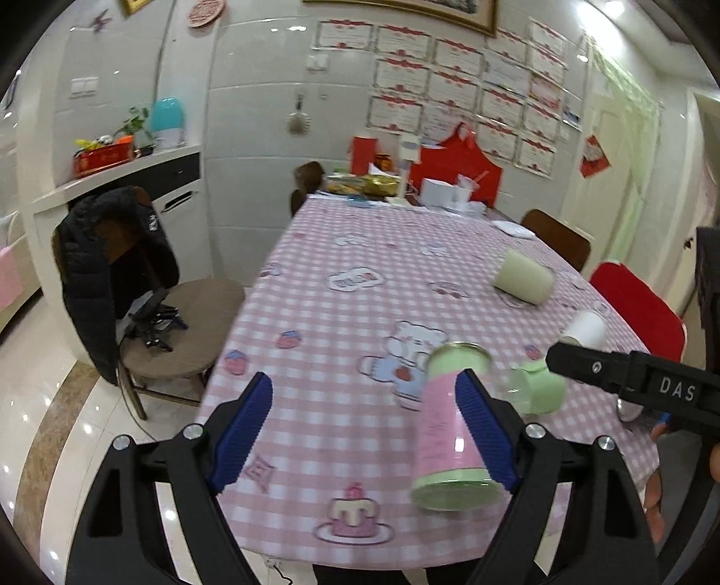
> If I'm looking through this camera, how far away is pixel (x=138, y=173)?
Roughly 27.8 inches from the viewpoint.
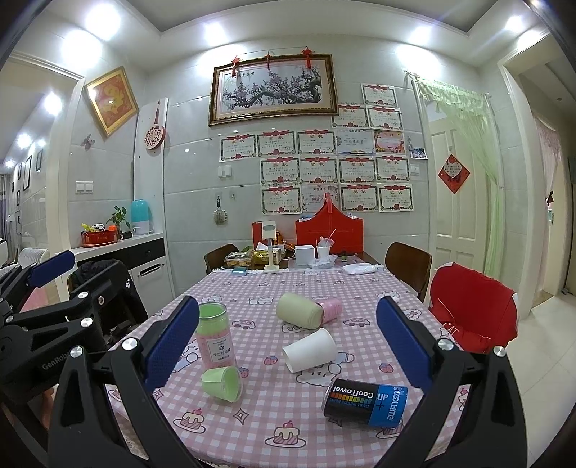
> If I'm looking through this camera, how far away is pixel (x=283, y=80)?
Roughly 54.6 inches from the viewpoint.
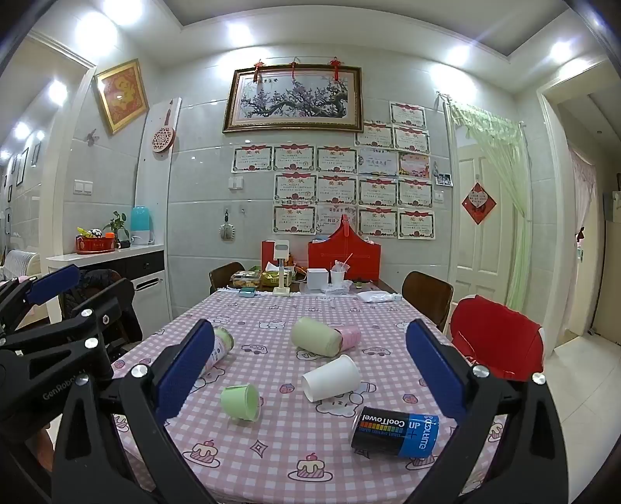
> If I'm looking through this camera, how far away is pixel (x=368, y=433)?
Roughly 9.0 inches from the viewpoint.
